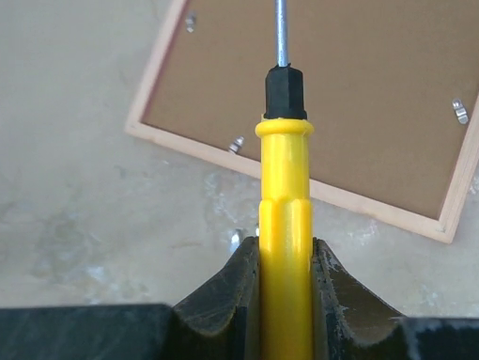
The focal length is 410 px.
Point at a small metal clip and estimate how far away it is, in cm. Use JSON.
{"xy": [459, 107], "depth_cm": 34.2}
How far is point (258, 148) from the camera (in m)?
0.391
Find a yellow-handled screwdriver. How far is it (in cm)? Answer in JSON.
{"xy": [285, 130], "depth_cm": 12.7}
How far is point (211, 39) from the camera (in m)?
0.423
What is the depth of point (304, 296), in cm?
12.1
